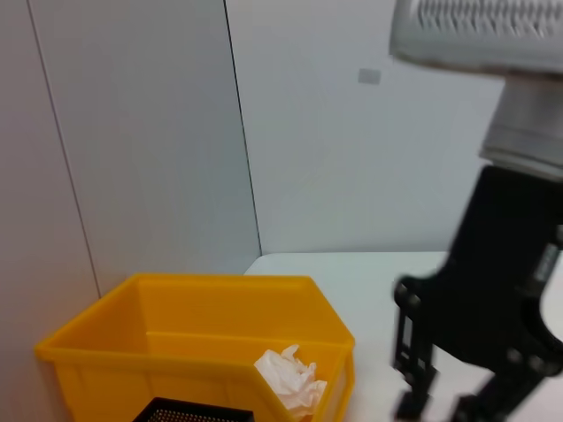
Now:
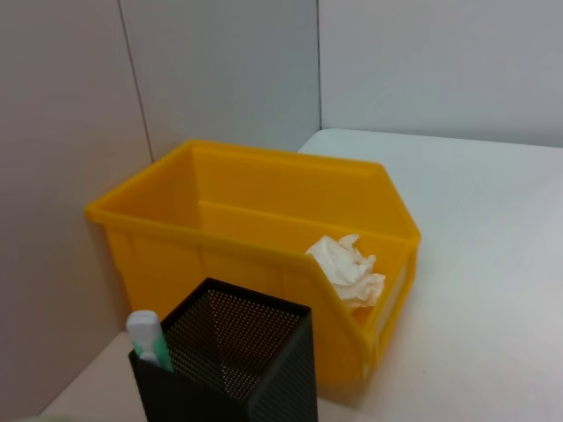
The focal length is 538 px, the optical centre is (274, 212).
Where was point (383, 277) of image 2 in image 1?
[325, 383]
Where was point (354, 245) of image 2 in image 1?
[295, 355]
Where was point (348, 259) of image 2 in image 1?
[291, 369]
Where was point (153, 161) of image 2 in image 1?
[100, 297]
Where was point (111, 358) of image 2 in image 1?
out of view
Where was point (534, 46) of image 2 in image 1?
[434, 167]
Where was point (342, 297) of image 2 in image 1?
[288, 407]
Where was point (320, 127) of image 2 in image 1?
[261, 254]
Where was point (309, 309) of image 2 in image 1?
[251, 412]
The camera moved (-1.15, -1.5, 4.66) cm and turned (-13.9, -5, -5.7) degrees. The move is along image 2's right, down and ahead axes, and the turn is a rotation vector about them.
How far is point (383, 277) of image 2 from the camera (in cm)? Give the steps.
Match in image 1: (325, 383)
Lens distortion: small
Corrected for the turn = (325, 383) rotated by (13.9, 5, 5.7) degrees = (359, 255)
Disparity in x = 359 − 383 = -24 px
Pixels from centre = 359 − 274 = 85 px
Depth = (focal length × move right − pixels from centre × move ahead) ÷ disparity = (538 × (-1.15) − 85 × 4.66) ÷ (-24) = (-618.7 − 396.1) ÷ (-24) = -1014.8 ÷ (-24) = 42.3 cm
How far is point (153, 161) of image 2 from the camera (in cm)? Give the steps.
Match in image 1: (100, 297)
Lens distortion: small
Corrected for the turn = (100, 297) rotated by (13.9, 5, 5.7) degrees = (151, 150)
Disparity in y = 150 − 161 = -11 px
Pixels from centre = 150 − 212 = -62 px
Depth = (focal length × move down − pixels from centre × move ahead) ÷ disparity = (538 × (-1.5) − (-62) × 4.66) ÷ (-11) = (-807 − (-288.92)) ÷ (-11) = -518.08 ÷ (-11) = 47.1 cm
